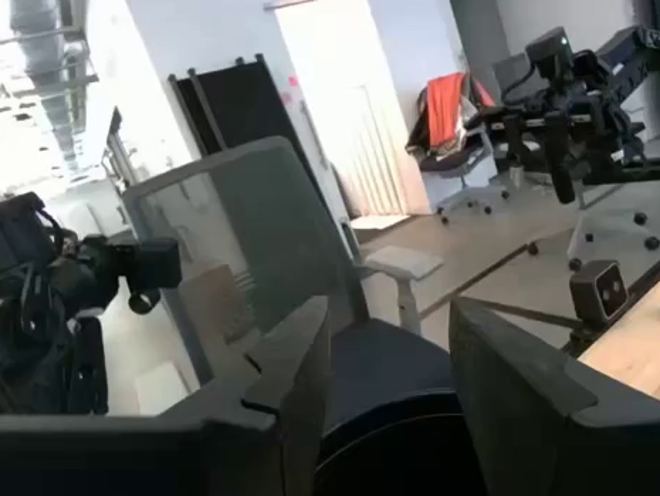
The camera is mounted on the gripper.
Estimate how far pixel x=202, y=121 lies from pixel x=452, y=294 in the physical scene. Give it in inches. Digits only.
66.6
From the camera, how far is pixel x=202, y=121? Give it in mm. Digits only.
2572
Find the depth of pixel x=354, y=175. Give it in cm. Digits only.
444.4
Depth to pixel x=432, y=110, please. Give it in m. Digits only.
4.107
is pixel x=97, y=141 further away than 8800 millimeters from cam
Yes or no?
No
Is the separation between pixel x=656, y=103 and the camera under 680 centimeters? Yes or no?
Yes
